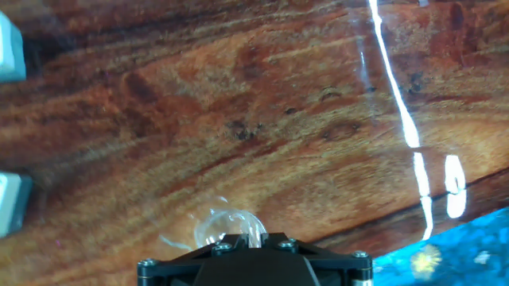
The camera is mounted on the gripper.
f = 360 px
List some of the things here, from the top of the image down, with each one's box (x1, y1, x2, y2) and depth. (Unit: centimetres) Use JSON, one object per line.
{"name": "white plastic block", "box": [0, 11, 26, 83], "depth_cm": 45.3}
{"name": "white plastic block", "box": [0, 172, 33, 238], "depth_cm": 43.2}

